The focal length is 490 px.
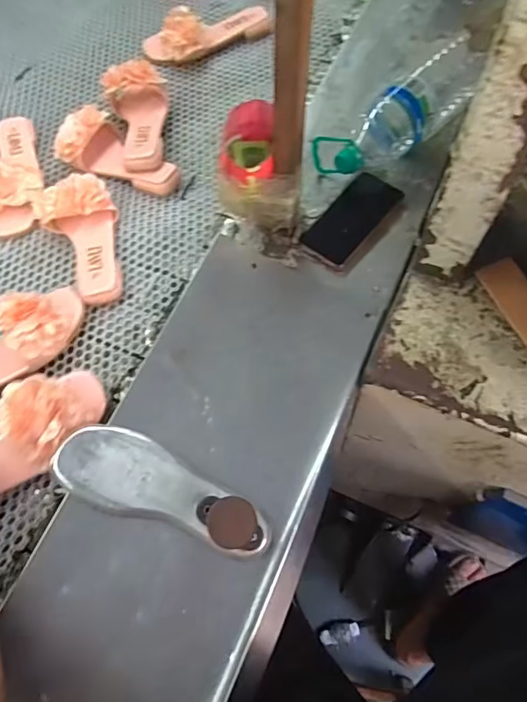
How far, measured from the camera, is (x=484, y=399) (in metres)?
0.574

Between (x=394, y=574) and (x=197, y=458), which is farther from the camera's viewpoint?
(x=394, y=574)

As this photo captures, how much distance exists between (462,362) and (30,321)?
1.751ft

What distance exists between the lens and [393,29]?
87.1 centimetres

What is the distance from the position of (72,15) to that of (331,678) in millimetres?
1213

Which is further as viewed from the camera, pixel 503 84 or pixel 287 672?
pixel 287 672

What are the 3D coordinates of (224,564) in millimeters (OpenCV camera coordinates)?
(-42, 227, 522)

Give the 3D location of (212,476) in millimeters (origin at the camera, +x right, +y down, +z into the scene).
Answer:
(-57, 142, 557)

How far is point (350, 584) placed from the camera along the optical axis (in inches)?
45.17

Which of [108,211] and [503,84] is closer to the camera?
[503,84]

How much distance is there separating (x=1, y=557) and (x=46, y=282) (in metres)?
0.370

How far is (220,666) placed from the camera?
0.484m

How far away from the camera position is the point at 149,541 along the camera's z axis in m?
0.525

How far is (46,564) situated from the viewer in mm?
505

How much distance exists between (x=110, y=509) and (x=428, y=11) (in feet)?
3.318

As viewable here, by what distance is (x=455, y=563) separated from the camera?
3.554 feet

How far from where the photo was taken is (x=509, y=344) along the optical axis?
60.3 centimetres

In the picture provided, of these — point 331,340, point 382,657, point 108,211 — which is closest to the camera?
point 331,340

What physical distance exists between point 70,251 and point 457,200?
1.761 ft

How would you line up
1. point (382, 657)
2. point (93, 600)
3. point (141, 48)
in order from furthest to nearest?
point (382, 657) > point (141, 48) > point (93, 600)

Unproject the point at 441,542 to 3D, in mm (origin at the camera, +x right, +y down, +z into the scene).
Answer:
(406, 437, 1122)

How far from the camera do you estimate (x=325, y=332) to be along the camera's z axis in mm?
624

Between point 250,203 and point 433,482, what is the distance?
1.727ft
